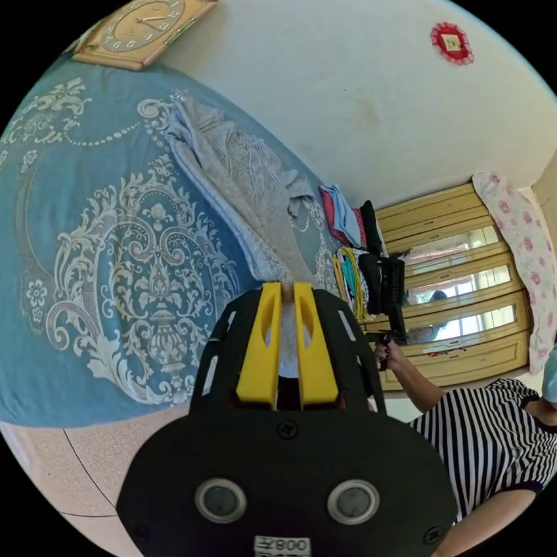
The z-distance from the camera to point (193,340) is 258mm.
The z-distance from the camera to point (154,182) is 250mm.
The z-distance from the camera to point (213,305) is 305mm.
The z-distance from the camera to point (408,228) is 1263mm.
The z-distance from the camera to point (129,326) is 190mm.
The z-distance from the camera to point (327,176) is 982mm.
